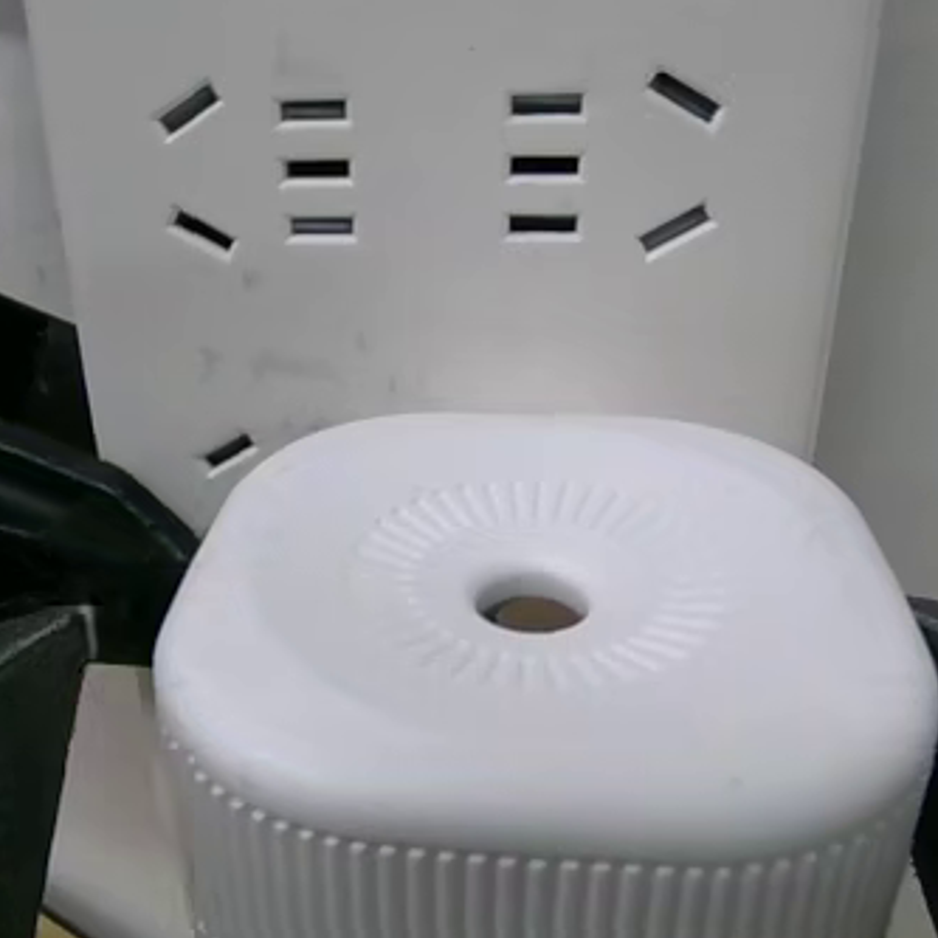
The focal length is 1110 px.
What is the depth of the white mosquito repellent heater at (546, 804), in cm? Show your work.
Actual size ≈ 5.2 cm
Edge pixels: (169, 795), (916, 814)
Apparent size = √((916 - 169)² + (814 - 795)²) = 747 px
Distance = focal length · actual size / apparent size = 1110 · 5.2 / 747 = 7.7 cm
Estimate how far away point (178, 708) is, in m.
0.079
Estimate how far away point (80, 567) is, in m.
0.126
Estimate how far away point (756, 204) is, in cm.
10.0
